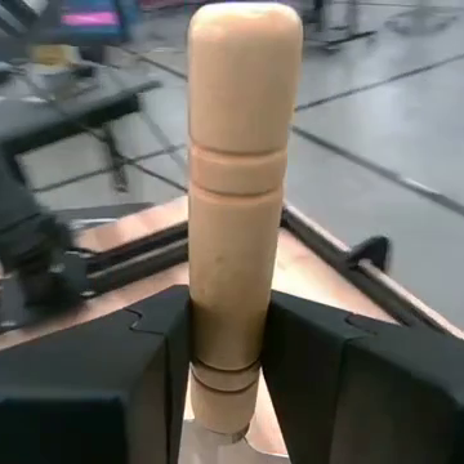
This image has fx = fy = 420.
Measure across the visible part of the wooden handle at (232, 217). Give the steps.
Real size ≈ 1.7 cm
Endpoints: (190, 217), (279, 217)
Size in the image = 279 - 190 = 89 px
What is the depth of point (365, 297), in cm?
50.8
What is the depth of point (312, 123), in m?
3.057
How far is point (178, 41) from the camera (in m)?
5.105
